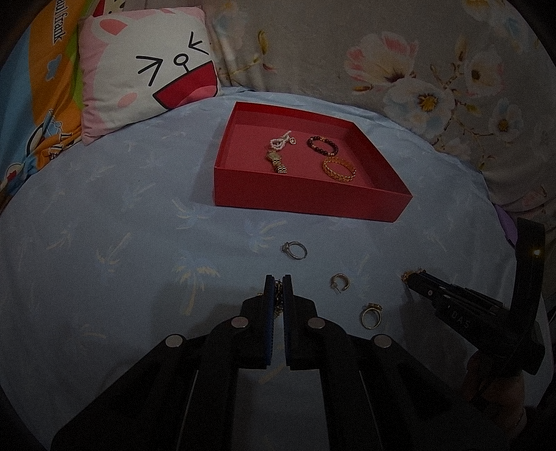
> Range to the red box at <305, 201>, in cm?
23.0 cm
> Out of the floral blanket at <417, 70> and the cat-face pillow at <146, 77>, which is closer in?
the cat-face pillow
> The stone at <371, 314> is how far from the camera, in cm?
17.4 cm
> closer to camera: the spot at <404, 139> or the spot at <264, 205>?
the spot at <264, 205>
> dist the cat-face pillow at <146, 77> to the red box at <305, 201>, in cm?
40.1 cm
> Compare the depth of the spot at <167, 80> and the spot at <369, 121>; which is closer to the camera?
the spot at <167, 80>
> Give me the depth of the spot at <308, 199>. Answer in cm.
22.8 cm
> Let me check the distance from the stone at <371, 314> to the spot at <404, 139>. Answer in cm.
49.2 cm
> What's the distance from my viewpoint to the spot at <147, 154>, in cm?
26.9 cm
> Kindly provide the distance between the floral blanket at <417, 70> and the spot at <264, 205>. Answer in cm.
54.9 cm
